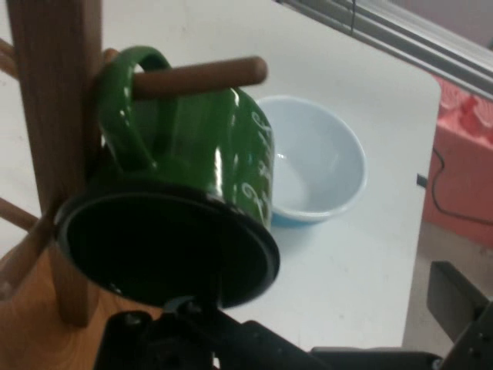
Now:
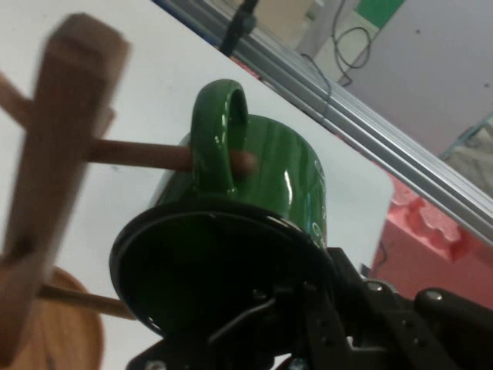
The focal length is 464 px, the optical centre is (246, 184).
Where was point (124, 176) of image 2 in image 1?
hidden
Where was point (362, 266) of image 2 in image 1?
[418, 177]
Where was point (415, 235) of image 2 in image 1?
[472, 137]
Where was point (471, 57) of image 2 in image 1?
out of view
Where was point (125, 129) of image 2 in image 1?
hidden
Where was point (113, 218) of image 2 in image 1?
hidden
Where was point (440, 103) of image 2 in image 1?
out of view
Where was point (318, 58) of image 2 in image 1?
out of view
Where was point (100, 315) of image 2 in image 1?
hidden
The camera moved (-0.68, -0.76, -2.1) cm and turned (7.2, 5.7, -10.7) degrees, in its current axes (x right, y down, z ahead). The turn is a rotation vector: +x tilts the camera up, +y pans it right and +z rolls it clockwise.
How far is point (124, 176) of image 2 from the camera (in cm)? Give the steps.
Same point in image 1: hidden, so can't triangulate
Estimated depth ≈ 52.7 cm
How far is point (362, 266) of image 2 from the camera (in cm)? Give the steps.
Same point in image 1: (418, 177)
Lens distortion: small
Without the rotation = (418, 177) rotated by (-7.2, -5.7, 10.7) degrees = (362, 262)
Parallax in y = 262 − 266 = -4 px, too small to triangulate
Estimated depth ≈ 60.5 cm
